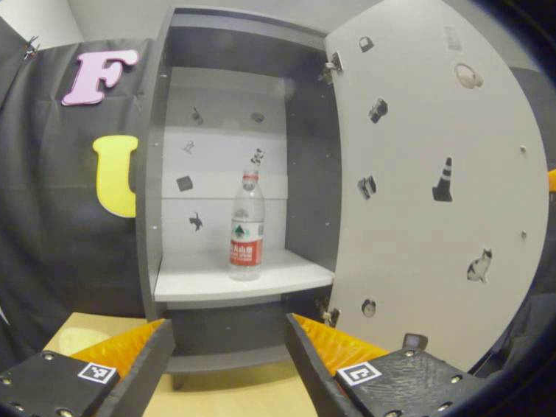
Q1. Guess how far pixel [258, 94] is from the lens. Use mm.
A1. Approx. 667 millimeters

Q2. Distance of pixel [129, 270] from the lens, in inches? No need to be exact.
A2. Approx. 26 inches

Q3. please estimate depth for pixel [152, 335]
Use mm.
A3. Approx. 106 millimeters

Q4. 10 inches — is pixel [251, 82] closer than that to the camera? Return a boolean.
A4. False

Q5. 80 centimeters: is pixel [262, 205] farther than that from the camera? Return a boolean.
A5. False

